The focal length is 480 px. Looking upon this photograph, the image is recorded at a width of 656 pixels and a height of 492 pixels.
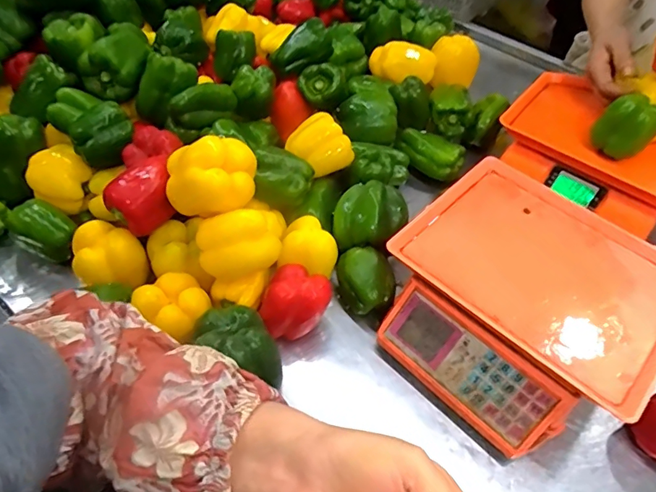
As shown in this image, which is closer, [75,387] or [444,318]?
[75,387]

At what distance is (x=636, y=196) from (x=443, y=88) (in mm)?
378

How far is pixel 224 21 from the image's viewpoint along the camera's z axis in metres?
0.857

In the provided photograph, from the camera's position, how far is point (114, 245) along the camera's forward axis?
0.591 meters

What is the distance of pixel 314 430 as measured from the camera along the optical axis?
25.7 cm

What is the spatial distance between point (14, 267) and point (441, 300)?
22.52 inches

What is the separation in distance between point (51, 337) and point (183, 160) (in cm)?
29.7

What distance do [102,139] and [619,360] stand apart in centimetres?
67.4

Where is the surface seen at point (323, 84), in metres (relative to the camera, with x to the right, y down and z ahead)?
(-0.008, -0.259, 0.775)

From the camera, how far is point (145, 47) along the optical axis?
0.783m

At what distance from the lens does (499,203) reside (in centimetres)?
63.4

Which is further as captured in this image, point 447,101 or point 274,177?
point 447,101

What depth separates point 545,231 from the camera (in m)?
0.611

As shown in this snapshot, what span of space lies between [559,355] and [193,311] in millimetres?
400

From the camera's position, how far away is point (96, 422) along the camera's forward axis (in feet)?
0.969

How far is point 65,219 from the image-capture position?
660mm

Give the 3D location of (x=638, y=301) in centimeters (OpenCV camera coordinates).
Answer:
(34.7, 6.2, 54.7)

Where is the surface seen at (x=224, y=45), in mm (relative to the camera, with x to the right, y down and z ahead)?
(-172, -333, 799)

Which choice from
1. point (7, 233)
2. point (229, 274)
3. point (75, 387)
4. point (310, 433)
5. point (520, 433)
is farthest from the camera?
point (7, 233)

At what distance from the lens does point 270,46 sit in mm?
888

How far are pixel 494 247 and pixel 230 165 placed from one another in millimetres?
334

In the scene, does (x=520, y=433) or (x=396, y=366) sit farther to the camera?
(x=396, y=366)

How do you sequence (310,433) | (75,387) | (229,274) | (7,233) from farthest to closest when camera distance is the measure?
(7,233), (229,274), (75,387), (310,433)
